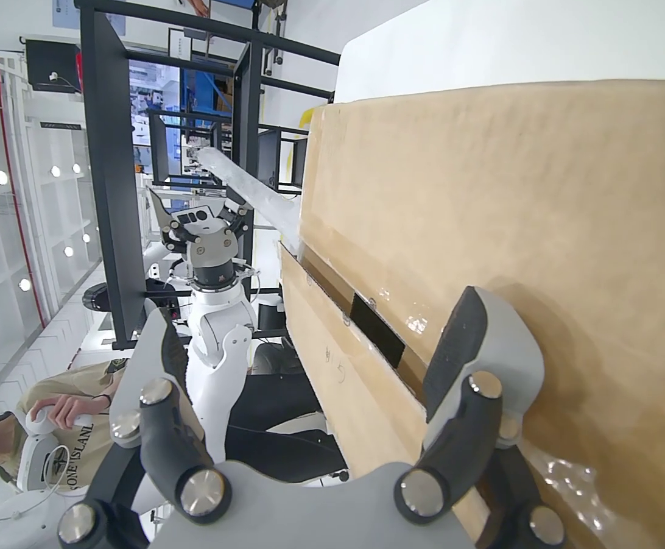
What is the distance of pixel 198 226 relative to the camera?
393 millimetres

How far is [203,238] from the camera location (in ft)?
1.263

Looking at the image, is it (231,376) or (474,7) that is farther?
(231,376)

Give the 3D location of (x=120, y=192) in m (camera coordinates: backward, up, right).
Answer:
(-0.725, 0.205, -0.547)

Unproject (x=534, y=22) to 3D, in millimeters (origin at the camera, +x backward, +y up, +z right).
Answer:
(-233, 214, 172)

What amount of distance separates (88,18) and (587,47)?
790mm

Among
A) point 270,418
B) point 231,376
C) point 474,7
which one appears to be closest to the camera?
point 474,7

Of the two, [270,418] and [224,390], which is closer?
[224,390]

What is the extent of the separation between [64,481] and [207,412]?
604 millimetres

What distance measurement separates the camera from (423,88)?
1.195 feet

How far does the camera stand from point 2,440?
0.715 meters

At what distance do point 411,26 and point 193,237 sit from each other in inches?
15.91

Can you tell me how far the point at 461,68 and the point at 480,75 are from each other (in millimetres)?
31

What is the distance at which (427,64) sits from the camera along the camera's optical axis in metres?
0.356

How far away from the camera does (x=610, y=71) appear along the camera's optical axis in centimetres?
18.7

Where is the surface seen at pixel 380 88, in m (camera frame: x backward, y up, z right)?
(-0.447, 0.284, 0.071)

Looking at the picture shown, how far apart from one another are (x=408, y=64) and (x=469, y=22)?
0.104m

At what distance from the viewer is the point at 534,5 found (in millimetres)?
230

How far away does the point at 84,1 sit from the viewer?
1.560 feet

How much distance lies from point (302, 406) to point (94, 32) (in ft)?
3.349

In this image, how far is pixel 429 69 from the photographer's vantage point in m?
0.352

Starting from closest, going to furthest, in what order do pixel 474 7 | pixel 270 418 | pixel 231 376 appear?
pixel 474 7, pixel 231 376, pixel 270 418
